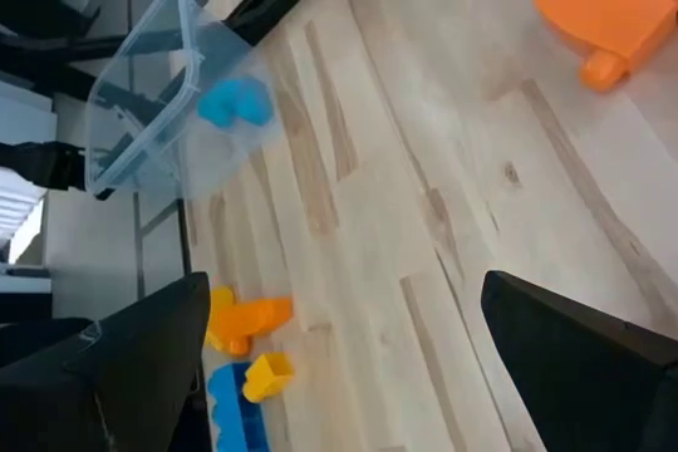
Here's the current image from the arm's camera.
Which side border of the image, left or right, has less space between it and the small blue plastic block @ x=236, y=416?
left

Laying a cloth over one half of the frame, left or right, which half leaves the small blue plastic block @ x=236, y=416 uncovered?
right

